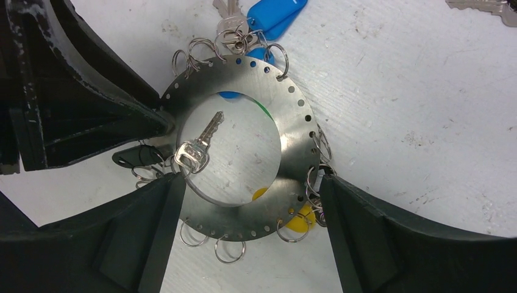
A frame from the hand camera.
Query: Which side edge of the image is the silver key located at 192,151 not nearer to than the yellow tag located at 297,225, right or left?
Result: Right.
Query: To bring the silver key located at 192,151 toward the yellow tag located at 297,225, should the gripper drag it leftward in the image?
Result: No.
